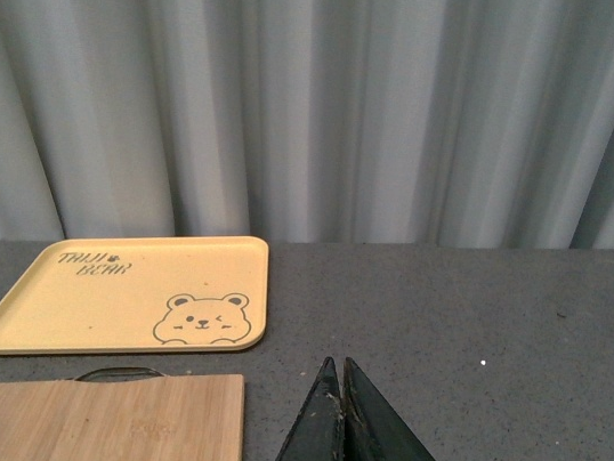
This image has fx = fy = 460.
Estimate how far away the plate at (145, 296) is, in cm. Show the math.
Actual size ~ 31.6 cm
Edge pixels: (4, 298), (266, 292)
Size in pixels = sqrt((266 - 4)**2 + (298 - 292)**2) = 262 px
Distance = focal length * actual size / size in pixels = 460 * 31.6 / 262 = 55.5 cm
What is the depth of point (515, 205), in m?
0.664
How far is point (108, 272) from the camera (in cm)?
60.4
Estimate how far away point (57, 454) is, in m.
0.357
